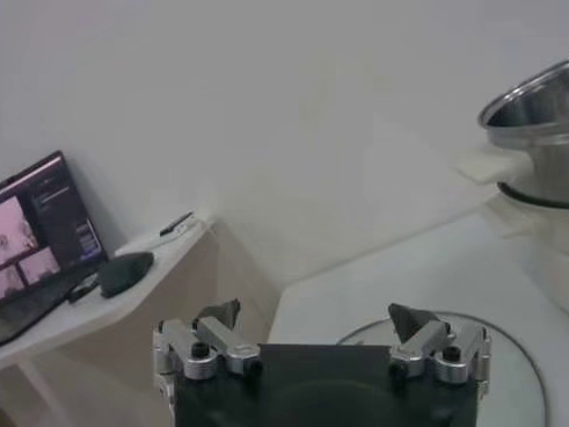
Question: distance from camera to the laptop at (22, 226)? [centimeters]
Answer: Approx. 84.4cm

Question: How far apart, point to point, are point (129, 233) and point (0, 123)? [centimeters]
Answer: Approx. 34.0cm

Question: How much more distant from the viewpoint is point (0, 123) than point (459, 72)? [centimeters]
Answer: Approx. 18.2cm

